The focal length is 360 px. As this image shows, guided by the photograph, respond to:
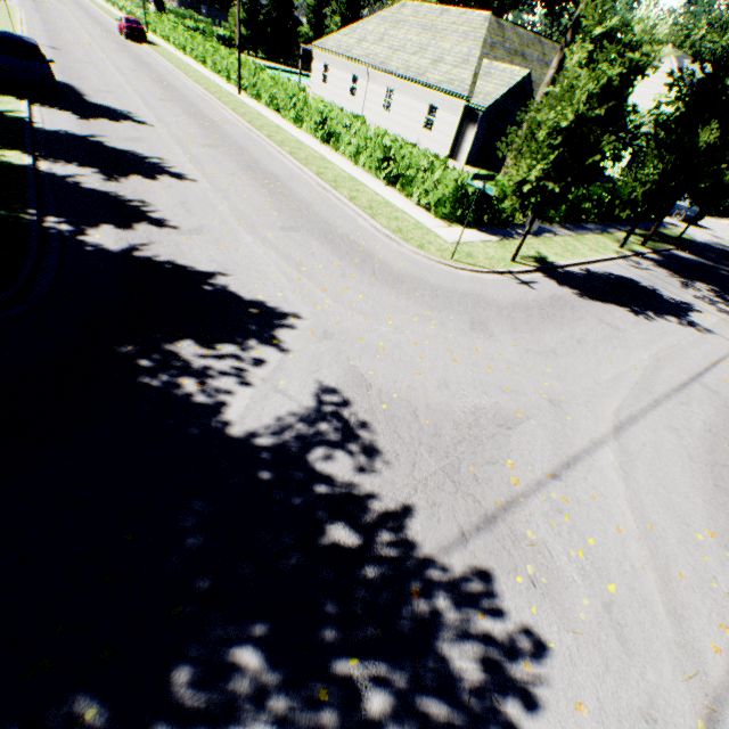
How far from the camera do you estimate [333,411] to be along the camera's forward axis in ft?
19.2

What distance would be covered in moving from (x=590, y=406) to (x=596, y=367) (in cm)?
165

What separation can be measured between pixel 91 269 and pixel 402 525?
24.8 feet

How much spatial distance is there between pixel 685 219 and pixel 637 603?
30346mm

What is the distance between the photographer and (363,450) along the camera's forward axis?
5414mm

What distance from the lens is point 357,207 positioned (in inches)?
514

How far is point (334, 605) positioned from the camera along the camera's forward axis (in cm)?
385

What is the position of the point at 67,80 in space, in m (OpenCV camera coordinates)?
(-14.92, -14.29, 18.33)

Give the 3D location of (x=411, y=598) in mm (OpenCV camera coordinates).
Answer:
(527, 2609, 4062)

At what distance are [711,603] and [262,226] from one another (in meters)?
11.8

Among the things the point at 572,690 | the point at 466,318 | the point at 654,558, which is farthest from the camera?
the point at 466,318

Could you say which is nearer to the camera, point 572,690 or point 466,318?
point 572,690

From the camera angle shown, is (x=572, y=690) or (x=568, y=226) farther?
(x=568, y=226)

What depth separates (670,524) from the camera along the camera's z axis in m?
5.60

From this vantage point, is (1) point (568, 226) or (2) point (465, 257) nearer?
(2) point (465, 257)

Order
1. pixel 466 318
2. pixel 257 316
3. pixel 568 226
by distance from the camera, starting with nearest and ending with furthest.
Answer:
pixel 257 316 → pixel 466 318 → pixel 568 226

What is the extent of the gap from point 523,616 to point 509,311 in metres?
7.36

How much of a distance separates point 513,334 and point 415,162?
9.24m

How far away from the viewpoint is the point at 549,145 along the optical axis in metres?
9.82

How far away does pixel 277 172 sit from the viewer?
47.5 ft

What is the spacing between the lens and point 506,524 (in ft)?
16.4

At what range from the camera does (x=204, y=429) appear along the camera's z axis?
16.7ft

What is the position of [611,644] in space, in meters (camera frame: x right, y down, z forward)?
(2.81, 3.19, 4.15)
